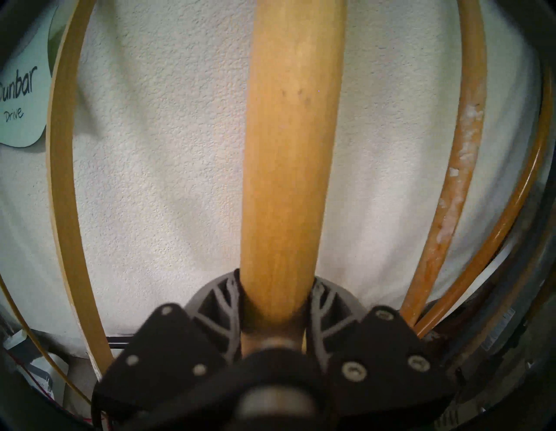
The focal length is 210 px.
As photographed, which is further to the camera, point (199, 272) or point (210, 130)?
point (199, 272)

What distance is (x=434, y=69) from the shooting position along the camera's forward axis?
0.223 metres

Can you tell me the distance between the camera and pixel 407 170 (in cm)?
30.7

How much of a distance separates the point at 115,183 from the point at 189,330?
257 mm

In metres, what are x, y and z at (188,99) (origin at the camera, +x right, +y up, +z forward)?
(-0.094, 0.123, 0.206)

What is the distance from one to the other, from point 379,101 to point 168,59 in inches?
9.55

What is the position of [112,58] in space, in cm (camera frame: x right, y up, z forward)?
(-16.9, 16.1, 16.7)

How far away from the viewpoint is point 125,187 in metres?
0.248

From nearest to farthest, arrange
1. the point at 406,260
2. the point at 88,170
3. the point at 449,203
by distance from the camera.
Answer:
1. the point at 449,203
2. the point at 88,170
3. the point at 406,260

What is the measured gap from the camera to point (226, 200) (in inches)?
11.17

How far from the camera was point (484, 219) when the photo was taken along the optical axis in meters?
0.427

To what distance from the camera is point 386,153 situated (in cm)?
28.5

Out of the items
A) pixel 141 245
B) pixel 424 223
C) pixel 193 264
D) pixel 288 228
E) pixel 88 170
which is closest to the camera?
pixel 288 228

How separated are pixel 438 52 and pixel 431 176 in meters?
0.190

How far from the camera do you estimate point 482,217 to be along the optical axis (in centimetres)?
42.0

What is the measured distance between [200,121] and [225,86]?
0.046m

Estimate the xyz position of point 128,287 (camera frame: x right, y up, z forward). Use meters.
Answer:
(-0.272, -0.130, 0.351)

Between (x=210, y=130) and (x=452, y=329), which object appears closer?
(x=210, y=130)

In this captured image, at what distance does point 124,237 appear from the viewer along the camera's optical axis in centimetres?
28.9

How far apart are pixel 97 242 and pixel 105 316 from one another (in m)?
0.238

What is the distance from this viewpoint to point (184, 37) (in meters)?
0.172

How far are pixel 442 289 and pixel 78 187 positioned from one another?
2.976ft

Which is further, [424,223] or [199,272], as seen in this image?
[424,223]
